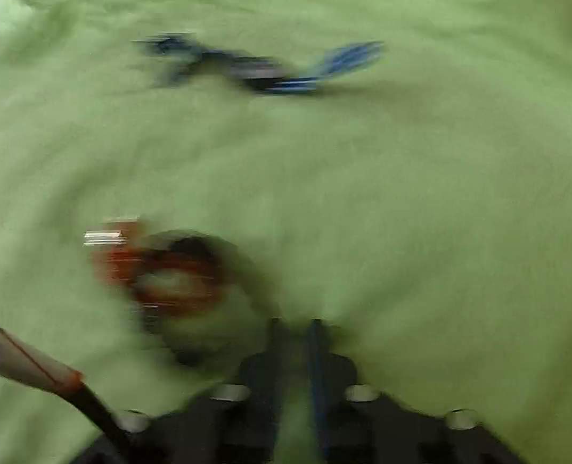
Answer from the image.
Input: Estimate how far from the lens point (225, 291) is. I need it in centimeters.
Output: around 12.8 centimeters
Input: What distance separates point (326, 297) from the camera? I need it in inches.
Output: around 4.9 inches
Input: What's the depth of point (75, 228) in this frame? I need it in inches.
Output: around 5.8 inches
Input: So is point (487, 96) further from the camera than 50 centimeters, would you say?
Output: no
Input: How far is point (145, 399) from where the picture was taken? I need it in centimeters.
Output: around 10.1 centimeters
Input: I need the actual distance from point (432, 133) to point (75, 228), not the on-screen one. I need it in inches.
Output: around 8.2 inches
